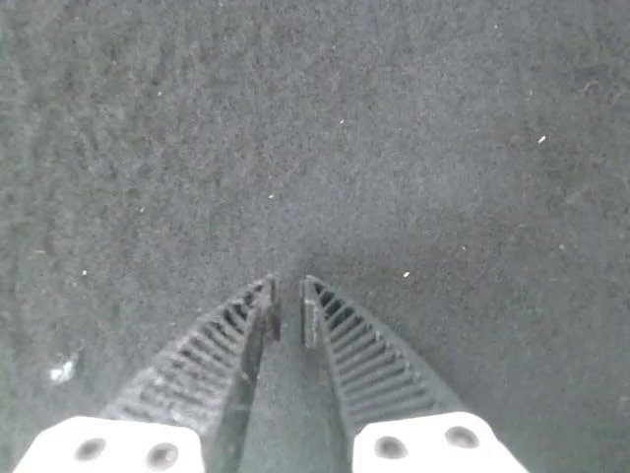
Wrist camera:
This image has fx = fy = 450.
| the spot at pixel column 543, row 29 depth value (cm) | 14 |
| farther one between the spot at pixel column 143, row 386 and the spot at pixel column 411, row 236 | spot at pixel column 411, row 236 |
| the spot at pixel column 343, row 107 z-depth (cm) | 14 |
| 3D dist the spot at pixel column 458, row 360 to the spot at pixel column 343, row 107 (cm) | 8 |
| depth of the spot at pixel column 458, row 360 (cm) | 13 |
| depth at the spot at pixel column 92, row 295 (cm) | 13 |
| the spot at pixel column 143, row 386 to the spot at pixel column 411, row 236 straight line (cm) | 9 |
